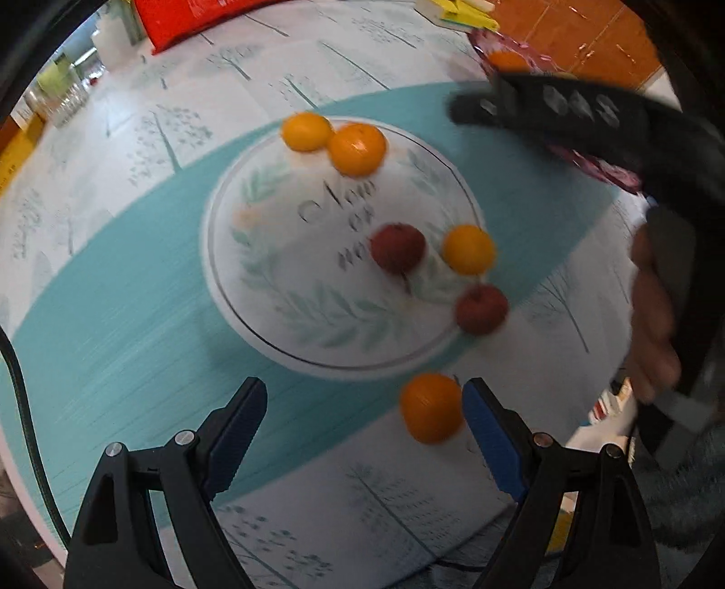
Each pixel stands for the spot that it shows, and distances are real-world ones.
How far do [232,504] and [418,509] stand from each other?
0.122 meters

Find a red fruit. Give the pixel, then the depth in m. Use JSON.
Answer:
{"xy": [398, 249], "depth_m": 0.150}

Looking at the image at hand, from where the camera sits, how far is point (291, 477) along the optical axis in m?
0.142

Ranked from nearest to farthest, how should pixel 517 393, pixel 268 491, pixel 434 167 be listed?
1. pixel 268 491
2. pixel 517 393
3. pixel 434 167

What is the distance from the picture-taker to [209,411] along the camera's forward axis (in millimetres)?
142

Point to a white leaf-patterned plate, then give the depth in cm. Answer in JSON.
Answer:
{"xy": [271, 289], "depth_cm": 16.2}

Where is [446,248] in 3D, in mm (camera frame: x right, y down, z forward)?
(54, -37, 169)

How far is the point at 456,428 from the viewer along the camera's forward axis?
13.4 cm

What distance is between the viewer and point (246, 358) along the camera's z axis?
152mm

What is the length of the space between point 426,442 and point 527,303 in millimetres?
132

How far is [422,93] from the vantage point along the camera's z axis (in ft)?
0.722

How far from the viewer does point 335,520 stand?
0.140 meters

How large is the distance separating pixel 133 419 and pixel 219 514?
8.5 centimetres

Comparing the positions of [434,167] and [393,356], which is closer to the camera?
[393,356]

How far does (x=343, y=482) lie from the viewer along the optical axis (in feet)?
0.479

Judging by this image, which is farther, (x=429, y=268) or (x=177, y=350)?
(x=429, y=268)

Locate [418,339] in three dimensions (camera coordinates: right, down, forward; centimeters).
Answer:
(3.6, 2.0, 17.0)

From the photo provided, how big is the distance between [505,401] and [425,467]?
0.073 m

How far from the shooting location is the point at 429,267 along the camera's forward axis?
0.591 feet
